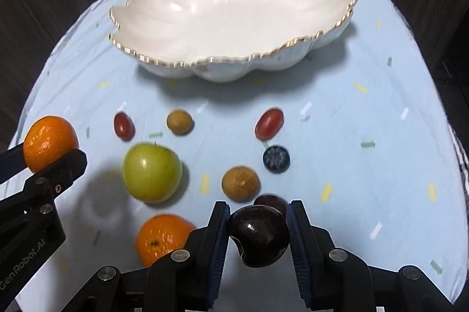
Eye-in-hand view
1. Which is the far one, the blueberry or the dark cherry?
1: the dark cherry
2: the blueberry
2
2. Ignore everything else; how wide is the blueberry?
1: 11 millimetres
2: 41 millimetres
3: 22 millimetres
3
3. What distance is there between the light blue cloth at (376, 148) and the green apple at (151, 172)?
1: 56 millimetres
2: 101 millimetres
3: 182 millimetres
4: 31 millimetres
3
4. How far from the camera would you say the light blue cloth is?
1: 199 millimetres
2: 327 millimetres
1
